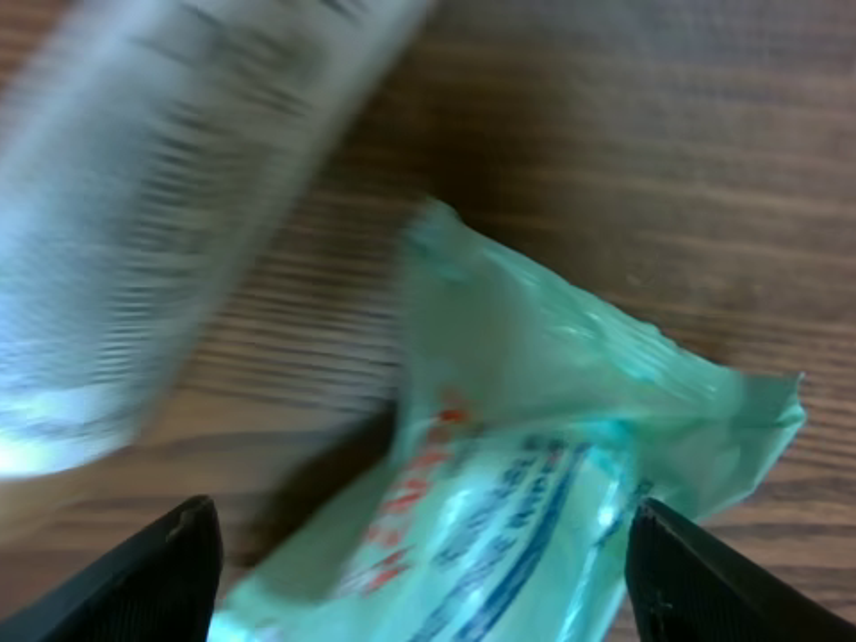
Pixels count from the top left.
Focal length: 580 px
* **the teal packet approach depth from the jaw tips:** 21mm
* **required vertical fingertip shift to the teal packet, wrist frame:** up 8mm
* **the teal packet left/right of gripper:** right
